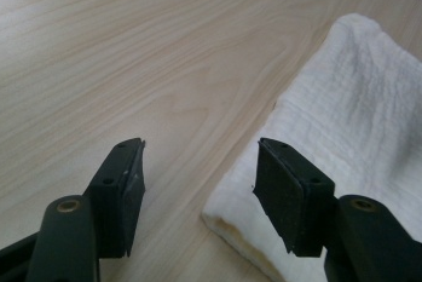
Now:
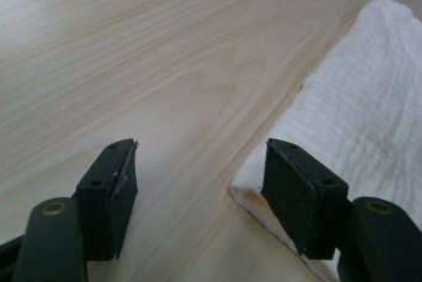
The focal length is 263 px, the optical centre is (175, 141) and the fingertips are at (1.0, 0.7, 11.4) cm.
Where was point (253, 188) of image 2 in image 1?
[222, 215]
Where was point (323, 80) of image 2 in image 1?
[295, 98]
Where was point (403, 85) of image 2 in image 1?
[372, 99]
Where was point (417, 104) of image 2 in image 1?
[386, 118]
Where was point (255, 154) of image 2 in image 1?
[227, 178]
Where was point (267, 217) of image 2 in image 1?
[240, 242]
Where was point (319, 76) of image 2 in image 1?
[291, 95]
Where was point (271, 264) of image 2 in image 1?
out of view
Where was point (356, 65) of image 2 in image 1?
[326, 82]
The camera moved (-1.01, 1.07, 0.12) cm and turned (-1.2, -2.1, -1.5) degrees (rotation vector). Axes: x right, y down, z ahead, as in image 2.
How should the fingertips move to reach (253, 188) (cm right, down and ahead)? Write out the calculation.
Match in image 1: (222, 215)
Lens distortion: small
With the camera's turn undone = (222, 215) rotated by (1.2, 2.1, 1.5) degrees = (230, 211)
Disparity in x = 230 − 253 = -23 px
Pixels from centre = 230 − 175 = 55 px
Depth = (focal length × move right − pixels from centre × move ahead) / disparity = (263 × (-1.01) − 55 × 0.12) / (-23) = (-265.63 − 6.6) / (-23) = -272.23 / (-23) = 11.8 cm
Right of the camera = (x − centre x) × depth / focal length = (253 − 175) × 11.8 / 263 = 3.5 cm
Down from the camera = (y − centre y) × depth / focal length = (188 − 141) × 11.8 / 263 = 2.1 cm
Offset = (right, down, depth) − fingertips = (3.5, 2.1, 11.8) − (1.0, 0.7, 11.4) = (2.5, 1.4, 0.4) cm
Between the fingers? maybe
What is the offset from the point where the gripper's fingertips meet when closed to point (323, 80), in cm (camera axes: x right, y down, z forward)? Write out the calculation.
Match in image 1: (295, 98)
Lens distortion: small
With the camera's turn undone = (295, 98) rotated by (1.2, 2.1, 1.5) degrees = (308, 95)
Disparity in x = 308 − 323 = -15 px
Pixels from centre = 308 − 175 = 133 px
Depth = (focal length × move right − pixels from centre × move ahead) / disparity = (263 × (-1.01) − 133 × 0.12) / (-15) = (-265.63 − 15.96) / (-15) = -281.59 / (-15) = 18.8 cm
Right of the camera = (x − centre x) × depth / focal length = (323 − 175) × 18.8 / 263 = 10.6 cm
Down from the camera = (y − centre y) × depth / focal length = (80 − 141) × 18.8 / 263 = -4.4 cm
Offset = (right, down, depth) − fingertips = (10.6, -4.4, 18.8) − (1.0, 0.7, 11.4) = (9.6, -5.1, 7.4) cm
Between the fingers? no
